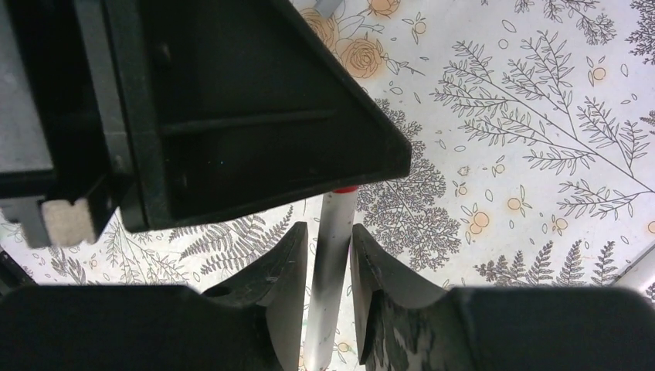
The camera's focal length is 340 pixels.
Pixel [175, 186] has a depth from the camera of eight centimetres.
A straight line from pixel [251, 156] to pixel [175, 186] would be two centimetres long.
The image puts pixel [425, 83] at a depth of twenty-three centimetres.
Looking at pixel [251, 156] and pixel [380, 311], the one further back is pixel [251, 156].
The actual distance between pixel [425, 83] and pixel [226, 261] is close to twenty-one centimetres.
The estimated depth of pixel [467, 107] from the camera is twenty-three centimetres.
